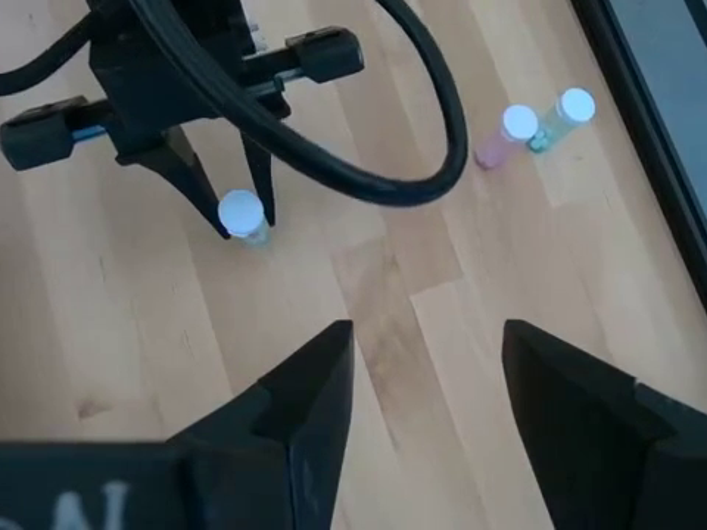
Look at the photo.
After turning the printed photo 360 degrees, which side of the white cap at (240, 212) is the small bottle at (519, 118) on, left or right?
right
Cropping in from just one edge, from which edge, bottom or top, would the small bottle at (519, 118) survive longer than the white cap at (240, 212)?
bottom
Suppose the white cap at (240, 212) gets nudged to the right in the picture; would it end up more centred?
yes
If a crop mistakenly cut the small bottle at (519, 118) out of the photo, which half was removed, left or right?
right
